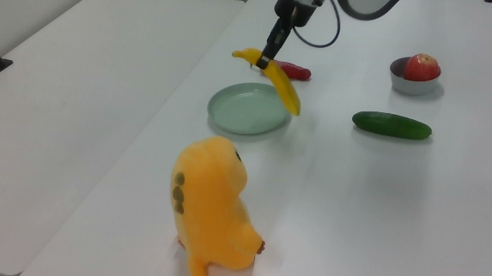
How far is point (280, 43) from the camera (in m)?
1.02
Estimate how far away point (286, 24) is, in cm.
102.8
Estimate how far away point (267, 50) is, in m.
1.05
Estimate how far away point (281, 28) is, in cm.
103.8
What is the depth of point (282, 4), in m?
1.02
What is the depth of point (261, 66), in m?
1.11
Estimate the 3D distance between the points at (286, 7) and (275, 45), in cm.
7.7
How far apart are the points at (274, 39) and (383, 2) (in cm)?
23.4
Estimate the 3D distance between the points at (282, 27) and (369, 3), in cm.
21.2
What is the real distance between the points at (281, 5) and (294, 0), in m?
0.03
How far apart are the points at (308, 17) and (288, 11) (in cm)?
4.3
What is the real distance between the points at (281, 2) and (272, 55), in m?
0.11
